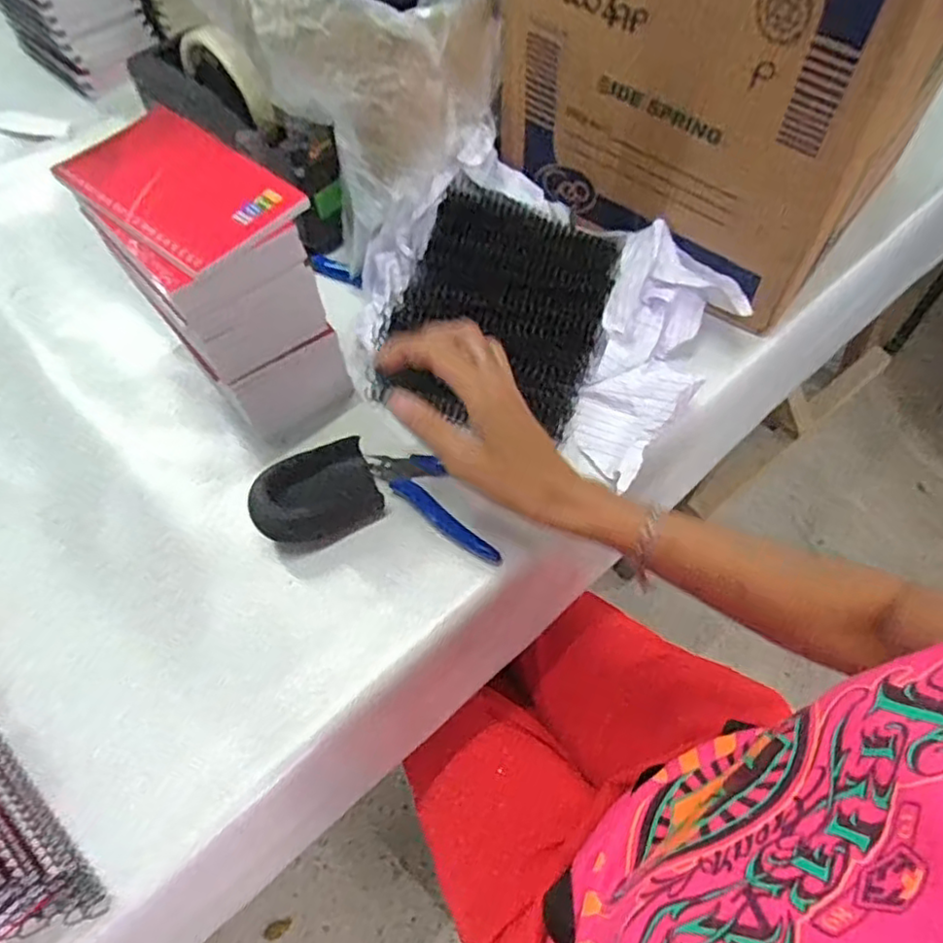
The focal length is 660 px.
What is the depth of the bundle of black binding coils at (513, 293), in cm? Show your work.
Edge pixels: (543, 215), (456, 423)
Real size ≈ 18.1 cm
Apparent size = sqrt((543 - 456)^2 + (423 - 215)^2) = 225 px
Depth = focal length * real size / apparent size = 660 * 18.1 / 225 = 53.1 cm
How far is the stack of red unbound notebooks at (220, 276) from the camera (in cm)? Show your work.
Edge pixels: (127, 125), (344, 407)
Real size ≈ 24.4 cm
Apparent size = sqrt((344 - 127)^2 + (407 - 125)^2) = 356 px
Depth = focal length * real size / apparent size = 660 * 24.4 / 356 = 45.2 cm
